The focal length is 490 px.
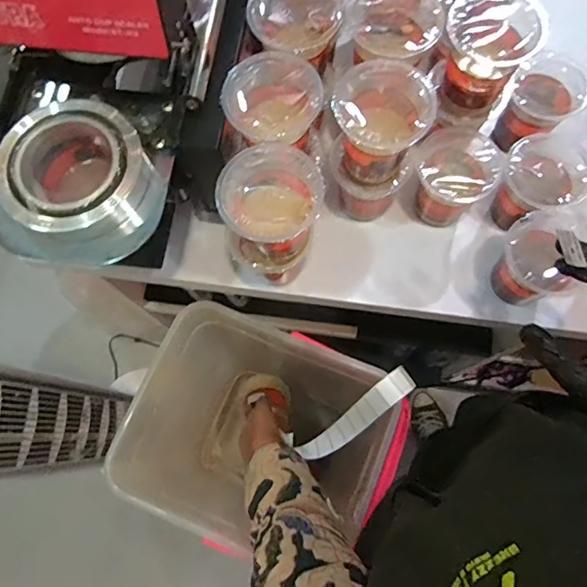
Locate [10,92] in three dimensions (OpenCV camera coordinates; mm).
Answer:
(-273, -194, 478)

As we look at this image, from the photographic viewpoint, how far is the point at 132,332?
4.658ft

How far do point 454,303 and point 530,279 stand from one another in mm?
117

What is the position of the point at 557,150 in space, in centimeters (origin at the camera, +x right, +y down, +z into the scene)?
(29.0, -15.7, 54.3)

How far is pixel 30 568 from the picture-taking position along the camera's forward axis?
160.9cm

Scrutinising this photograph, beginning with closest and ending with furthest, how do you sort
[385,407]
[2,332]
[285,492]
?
[285,492], [385,407], [2,332]

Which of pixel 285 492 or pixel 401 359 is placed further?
pixel 401 359

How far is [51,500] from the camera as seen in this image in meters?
1.78

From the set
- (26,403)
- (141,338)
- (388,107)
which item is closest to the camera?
(388,107)

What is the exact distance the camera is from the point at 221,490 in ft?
3.21

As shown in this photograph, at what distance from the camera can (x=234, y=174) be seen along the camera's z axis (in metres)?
0.43

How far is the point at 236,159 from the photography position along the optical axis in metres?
0.44

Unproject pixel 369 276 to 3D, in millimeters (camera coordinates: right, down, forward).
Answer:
(94, -21, 615)

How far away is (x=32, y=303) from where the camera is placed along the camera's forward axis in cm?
187.8

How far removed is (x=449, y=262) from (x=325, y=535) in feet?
1.11

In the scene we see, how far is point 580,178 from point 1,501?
198.9 cm

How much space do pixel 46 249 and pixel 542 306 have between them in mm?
541

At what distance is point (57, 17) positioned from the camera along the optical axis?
383 millimetres

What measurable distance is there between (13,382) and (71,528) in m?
1.32

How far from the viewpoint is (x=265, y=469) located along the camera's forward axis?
598mm

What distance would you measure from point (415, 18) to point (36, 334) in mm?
1830

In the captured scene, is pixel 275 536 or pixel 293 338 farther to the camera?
pixel 293 338
